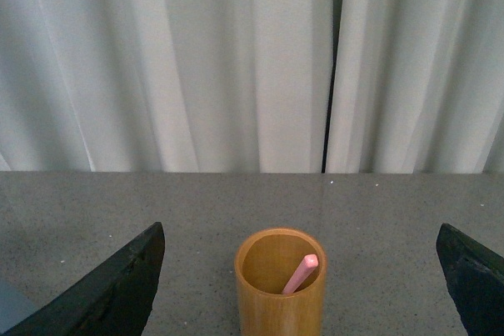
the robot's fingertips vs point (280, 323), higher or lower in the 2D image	higher
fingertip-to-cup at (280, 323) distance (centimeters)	20.0
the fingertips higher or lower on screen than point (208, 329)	higher
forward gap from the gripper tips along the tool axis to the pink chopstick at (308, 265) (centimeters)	6.2
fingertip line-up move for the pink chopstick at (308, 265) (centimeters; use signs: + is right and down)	[1.6, 8.3]
